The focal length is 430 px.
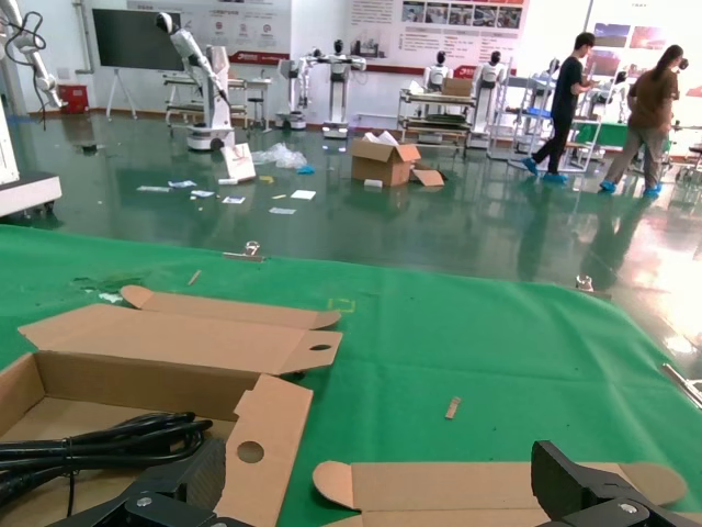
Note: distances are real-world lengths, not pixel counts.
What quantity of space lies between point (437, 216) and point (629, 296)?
5.103 ft

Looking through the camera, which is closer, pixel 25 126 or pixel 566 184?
pixel 566 184

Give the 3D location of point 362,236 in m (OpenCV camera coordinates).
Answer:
(0.067, -0.217, 3.142)

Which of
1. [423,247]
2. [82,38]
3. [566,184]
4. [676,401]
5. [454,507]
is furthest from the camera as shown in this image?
[82,38]

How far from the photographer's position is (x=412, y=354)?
20.85 inches

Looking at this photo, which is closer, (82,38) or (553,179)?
(553,179)

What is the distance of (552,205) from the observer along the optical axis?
393.6 cm

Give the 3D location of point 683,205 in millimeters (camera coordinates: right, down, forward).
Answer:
(3284, -601, 4220)

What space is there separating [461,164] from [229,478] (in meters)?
5.28

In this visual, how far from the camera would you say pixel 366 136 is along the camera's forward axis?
4331mm

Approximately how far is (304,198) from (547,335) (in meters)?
3.39

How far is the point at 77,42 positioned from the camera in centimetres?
573.8

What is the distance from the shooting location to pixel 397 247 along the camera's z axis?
2984mm

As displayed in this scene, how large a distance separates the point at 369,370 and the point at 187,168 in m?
4.39

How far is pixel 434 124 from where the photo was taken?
5.18 metres

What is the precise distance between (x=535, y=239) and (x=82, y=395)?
126.51 inches

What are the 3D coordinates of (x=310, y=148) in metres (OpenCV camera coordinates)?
(-0.550, -1.525, 5.578)

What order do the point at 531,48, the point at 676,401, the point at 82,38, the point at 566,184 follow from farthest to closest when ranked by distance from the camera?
the point at 82,38, the point at 531,48, the point at 566,184, the point at 676,401

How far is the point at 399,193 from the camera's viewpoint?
4.08 metres

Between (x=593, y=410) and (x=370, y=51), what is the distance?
20.656 feet

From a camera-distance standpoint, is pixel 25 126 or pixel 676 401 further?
pixel 25 126

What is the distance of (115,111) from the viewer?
635.2 cm

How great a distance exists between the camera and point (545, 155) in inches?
185.82
